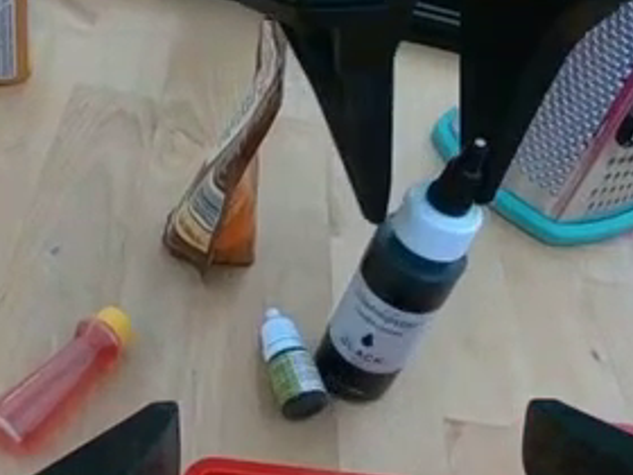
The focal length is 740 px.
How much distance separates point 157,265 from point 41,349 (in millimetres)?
66

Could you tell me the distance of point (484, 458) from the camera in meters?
0.30

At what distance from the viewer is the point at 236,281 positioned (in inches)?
12.99

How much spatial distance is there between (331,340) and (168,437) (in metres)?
0.21

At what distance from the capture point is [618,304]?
1.288 ft

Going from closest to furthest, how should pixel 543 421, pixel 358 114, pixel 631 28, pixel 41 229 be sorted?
1. pixel 543 421
2. pixel 358 114
3. pixel 41 229
4. pixel 631 28

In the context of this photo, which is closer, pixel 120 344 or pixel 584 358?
pixel 120 344

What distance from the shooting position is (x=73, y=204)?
0.34 m

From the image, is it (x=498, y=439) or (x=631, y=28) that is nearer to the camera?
(x=498, y=439)

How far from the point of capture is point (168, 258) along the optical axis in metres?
0.33

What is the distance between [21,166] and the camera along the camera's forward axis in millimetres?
345

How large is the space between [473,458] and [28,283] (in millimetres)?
198

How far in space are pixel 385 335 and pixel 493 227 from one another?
0.494 feet

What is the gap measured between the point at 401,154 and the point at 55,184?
19.7cm

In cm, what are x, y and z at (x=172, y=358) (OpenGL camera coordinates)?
(-5.8, -4.9, -29.1)

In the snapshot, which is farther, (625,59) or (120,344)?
(625,59)

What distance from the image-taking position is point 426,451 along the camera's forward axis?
293 mm

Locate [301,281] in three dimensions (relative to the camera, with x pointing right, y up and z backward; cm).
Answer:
(-0.7, -2.1, -34.1)

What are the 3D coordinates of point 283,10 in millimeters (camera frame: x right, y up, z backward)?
(-9, 57, -190)

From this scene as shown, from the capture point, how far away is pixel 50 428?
9.93 inches

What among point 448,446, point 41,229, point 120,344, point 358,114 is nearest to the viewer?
point 358,114

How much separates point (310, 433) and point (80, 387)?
3.56 inches

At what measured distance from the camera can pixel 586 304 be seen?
1.264 ft
